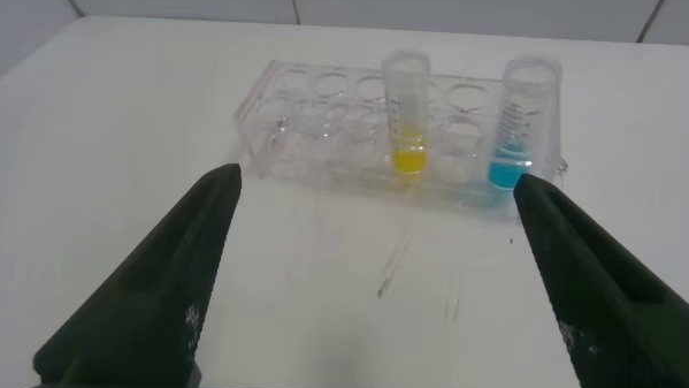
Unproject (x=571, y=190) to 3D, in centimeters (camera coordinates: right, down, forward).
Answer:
(18.7, -0.3, 30.6)

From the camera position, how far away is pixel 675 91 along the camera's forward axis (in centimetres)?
35.6

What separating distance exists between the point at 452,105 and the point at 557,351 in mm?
235

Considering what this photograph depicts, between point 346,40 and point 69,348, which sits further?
point 346,40

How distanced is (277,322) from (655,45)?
0.47m

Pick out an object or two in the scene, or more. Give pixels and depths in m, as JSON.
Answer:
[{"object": "rack", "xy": [326, 124], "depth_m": 0.353}, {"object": "yellow tube", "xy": [407, 113], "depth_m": 0.262}]

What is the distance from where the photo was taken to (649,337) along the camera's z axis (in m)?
0.07

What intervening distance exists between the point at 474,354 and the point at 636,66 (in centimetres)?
35.1

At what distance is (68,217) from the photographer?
353 mm

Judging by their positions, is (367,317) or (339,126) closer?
(367,317)

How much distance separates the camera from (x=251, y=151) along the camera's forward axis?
374 mm

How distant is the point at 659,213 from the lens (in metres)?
0.28

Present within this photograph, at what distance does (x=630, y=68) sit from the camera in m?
0.38

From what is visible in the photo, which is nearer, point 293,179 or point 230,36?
point 293,179

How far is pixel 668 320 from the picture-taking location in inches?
2.74

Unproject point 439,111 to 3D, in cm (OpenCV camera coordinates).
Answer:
(9.3, -8.1, 36.6)

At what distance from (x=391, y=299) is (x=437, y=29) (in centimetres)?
33.8

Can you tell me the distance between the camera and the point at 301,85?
16.24 inches
